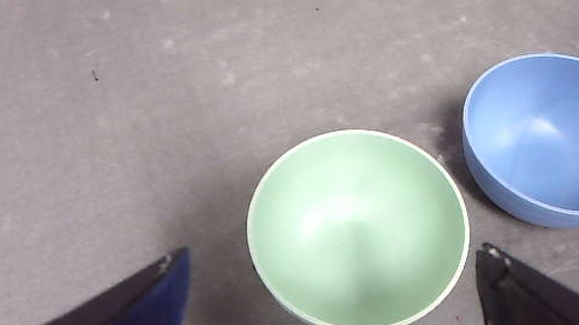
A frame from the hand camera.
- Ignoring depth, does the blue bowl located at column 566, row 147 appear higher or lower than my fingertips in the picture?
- Higher
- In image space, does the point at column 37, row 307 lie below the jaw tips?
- Yes
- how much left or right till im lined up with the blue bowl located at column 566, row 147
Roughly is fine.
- Right: 20 cm
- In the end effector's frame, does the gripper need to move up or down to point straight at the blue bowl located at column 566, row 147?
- Down
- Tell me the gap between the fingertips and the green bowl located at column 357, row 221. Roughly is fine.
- About 30 cm
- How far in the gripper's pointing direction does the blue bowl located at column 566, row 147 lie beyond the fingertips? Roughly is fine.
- About 32 cm
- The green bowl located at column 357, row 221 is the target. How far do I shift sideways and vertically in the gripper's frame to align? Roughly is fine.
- Right: 2 cm, down: 13 cm
